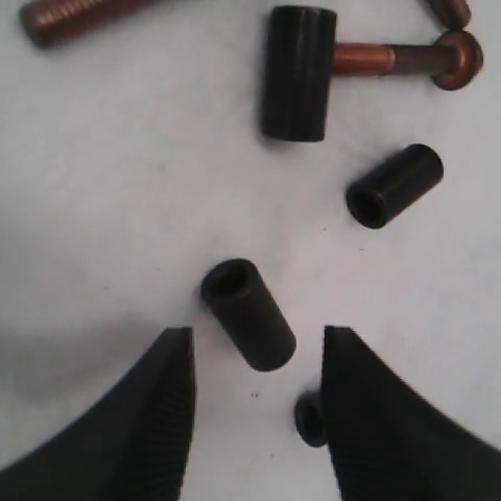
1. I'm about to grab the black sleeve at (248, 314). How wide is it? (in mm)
18 mm
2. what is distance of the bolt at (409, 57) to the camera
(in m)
Roughly 0.170 m from the viewpoint.
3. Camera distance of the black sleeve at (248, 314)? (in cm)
Roughly 14.9 cm from the viewpoint.
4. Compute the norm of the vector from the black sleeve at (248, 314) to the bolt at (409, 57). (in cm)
Around 9.9 cm, point to point.
